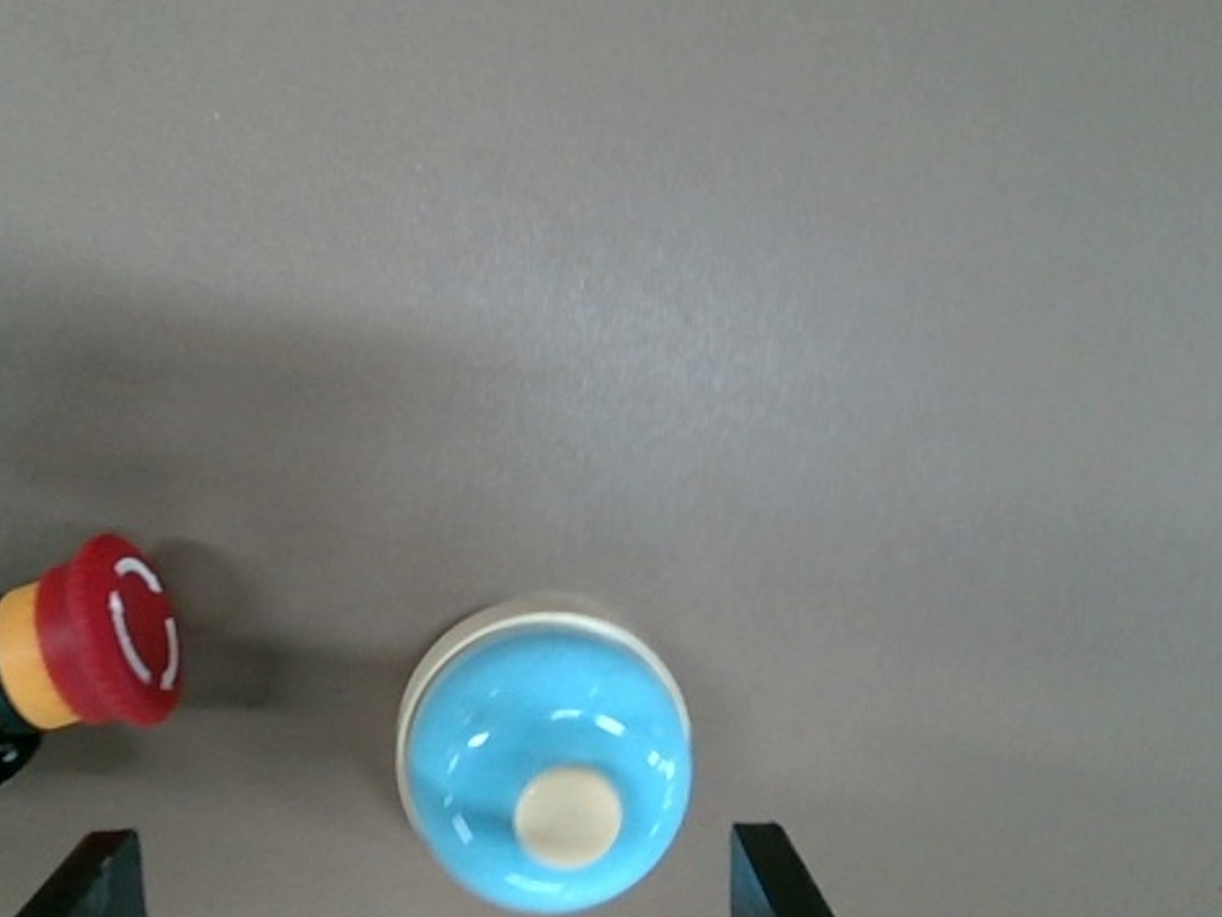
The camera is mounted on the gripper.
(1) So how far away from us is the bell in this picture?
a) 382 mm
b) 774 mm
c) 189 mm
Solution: c)
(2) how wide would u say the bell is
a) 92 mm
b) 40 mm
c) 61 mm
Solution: c)
